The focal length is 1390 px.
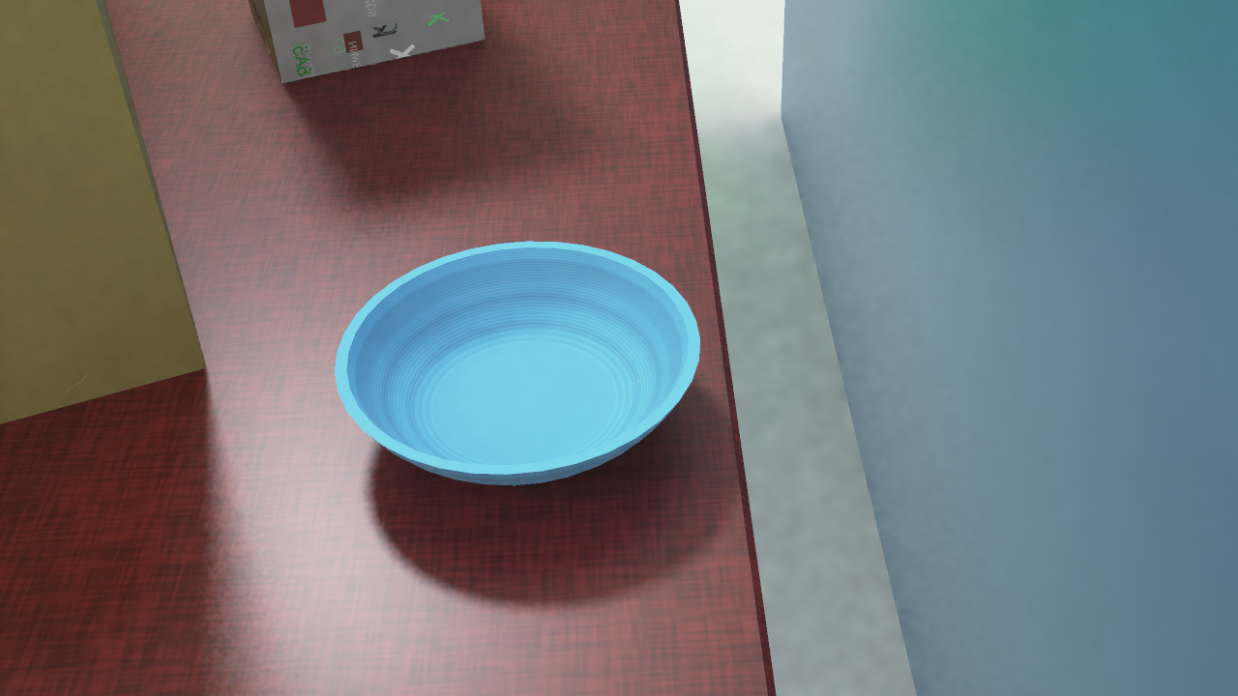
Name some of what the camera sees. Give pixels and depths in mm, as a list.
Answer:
- bowl (517, 362): 376 mm

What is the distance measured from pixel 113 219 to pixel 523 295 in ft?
0.357

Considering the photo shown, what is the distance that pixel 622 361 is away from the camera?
1.220ft

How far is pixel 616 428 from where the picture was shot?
0.352m

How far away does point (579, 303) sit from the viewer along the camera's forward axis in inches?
15.09

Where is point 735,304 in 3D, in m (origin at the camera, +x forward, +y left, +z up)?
(1.534, -0.129, 0.049)

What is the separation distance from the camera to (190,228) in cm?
44.1

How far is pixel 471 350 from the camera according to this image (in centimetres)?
38.0

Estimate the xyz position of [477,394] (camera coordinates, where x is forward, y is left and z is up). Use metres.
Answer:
(0.366, 0.037, -0.012)

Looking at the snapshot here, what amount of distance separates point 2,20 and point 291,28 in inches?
7.65

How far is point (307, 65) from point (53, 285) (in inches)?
7.17

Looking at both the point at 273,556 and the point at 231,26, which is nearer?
the point at 273,556

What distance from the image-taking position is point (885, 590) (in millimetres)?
1210

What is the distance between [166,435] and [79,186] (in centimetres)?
6.9

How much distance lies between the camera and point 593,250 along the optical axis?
382 millimetres

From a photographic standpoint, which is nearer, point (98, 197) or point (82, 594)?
point (82, 594)

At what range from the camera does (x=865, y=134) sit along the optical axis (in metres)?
1.228
